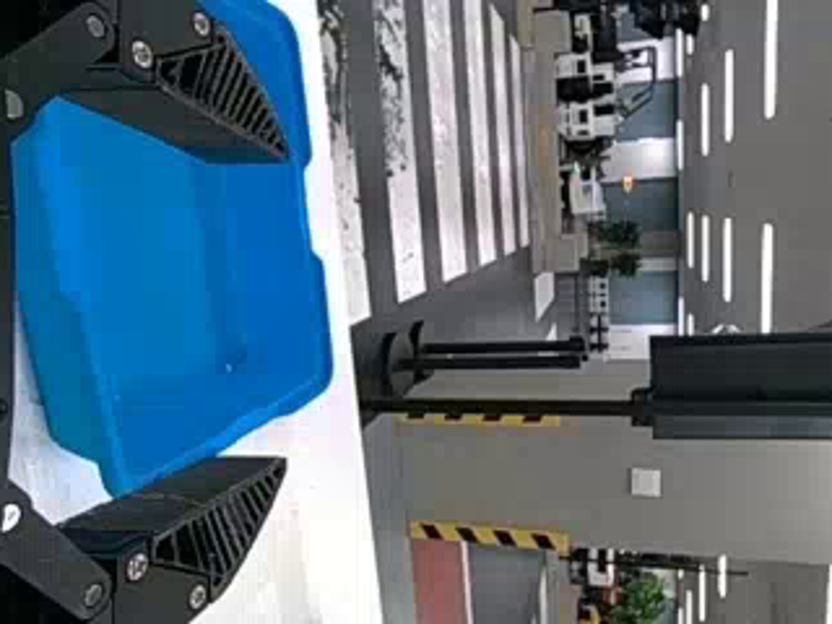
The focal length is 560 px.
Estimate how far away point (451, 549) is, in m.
3.464
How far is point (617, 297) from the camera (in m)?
11.651
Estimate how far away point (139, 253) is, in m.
0.398
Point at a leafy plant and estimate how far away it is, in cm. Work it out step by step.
Pixel: (640, 588)
Edge pixels: (622, 598), (664, 598)
Apparent size = 664 − 622 = 42 px
True size ≈ 67.2 cm
Depth = focal length × true size ÷ apparent size = 560 × 67.2 ÷ 42 = 896.0 cm
